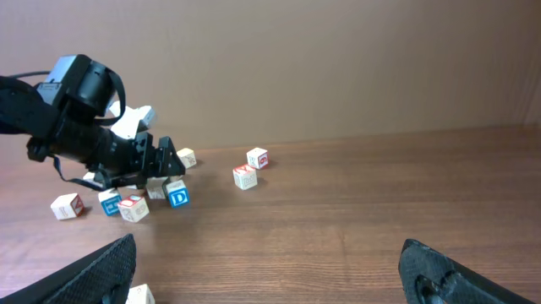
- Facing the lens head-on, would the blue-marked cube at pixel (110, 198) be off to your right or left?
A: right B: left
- A
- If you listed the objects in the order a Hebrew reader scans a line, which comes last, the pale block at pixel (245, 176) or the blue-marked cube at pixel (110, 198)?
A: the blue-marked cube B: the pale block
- A
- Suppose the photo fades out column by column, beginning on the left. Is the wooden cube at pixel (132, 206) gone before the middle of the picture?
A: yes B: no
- A
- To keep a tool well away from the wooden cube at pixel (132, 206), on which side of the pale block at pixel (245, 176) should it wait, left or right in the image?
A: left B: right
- B
